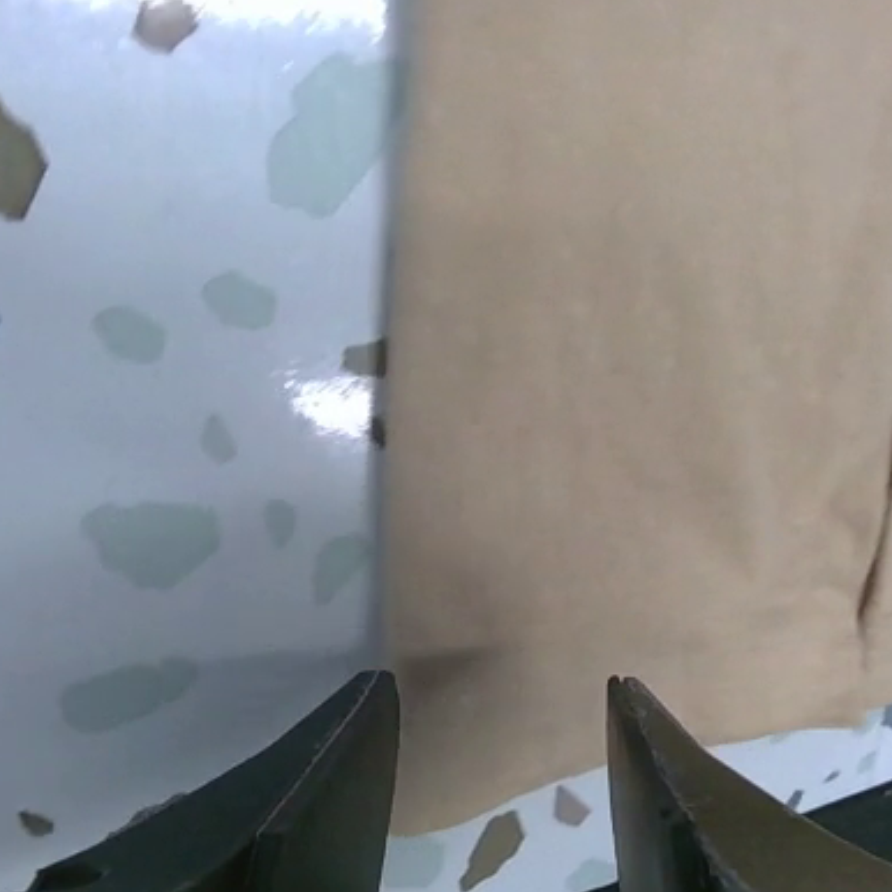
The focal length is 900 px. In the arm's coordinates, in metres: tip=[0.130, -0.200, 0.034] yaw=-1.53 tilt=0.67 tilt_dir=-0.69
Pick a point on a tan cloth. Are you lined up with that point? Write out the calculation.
Tan cloth: pixel (680, 190)
Where the gripper would land, going straight down: (435, 627)
Gap right in the image ~ 0.050 m
Gap up in the image ~ 0.078 m
Image right, in the arm's axes = (cos(yaw), sin(yaw)) = (cos(-1.53), sin(-1.53)) = (0.041, -0.999)
Image up, in the arm's axes = (-sin(yaw), cos(yaw)) = (0.999, 0.041)
Move = gap right * image right + gap up * image up = 0.050 * (0.041, -0.999) + 0.078 * (0.999, 0.041) = (0.080, -0.047) m
Target = tip + move = (0.130, -0.200) + (0.080, -0.047) = (0.210, -0.247) m
Length of the move = sqrt(0.080**2 + (-0.047)**2) = 0.093 m
Lined up (within 0.02 m)? 0.093 >= 0.02, so no
